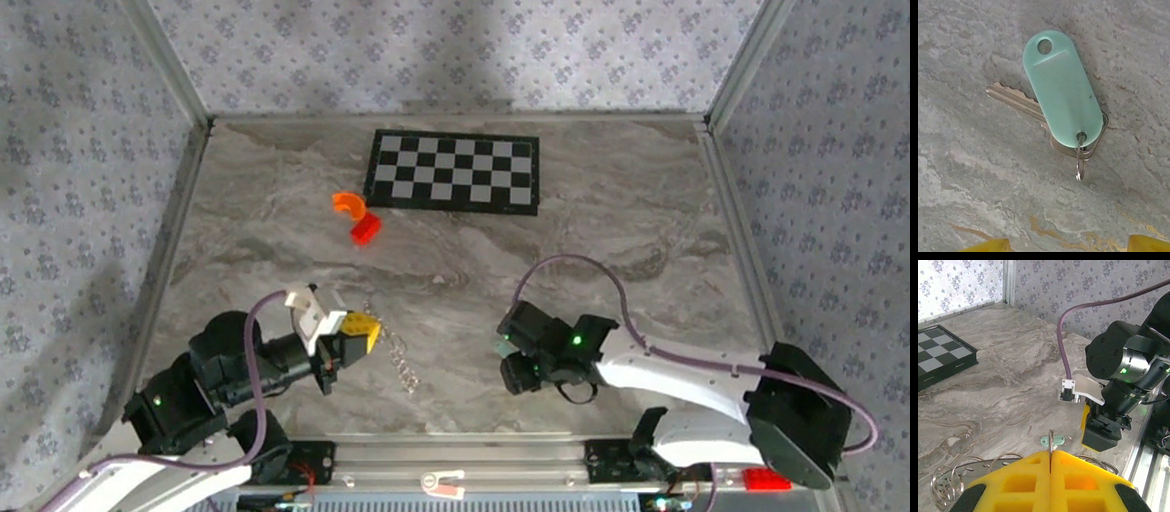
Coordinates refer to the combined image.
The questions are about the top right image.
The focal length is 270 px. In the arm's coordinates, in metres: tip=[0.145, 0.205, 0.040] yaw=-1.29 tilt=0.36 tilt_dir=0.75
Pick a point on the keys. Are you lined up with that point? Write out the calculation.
Keys: pixel (1065, 109)
Spot straight below the gripper: (1079, 219)
Error right in the image ≈ -0.004 m
Error up in the image ≈ 0.048 m
Image right, in the arm's axes = (cos(yaw), sin(yaw)) = (cos(-1.29), sin(-1.29)) = (0.277, -0.961)
Image up, in the arm's axes = (-sin(yaw), cos(yaw)) = (0.961, 0.277)
Move = error right * image right + error up * image up = -0.004 * (0.277, -0.961) + 0.048 * (0.961, 0.277) = (0.045, 0.017) m
Goal = tip + move = (0.145, 0.205) + (0.045, 0.017) = (0.190, 0.222) m
Length of the move = sqrt(0.045^2 + 0.017^2) = 0.048 m
Lined up (within 0.02 m)? 0.048 >= 0.02, so no
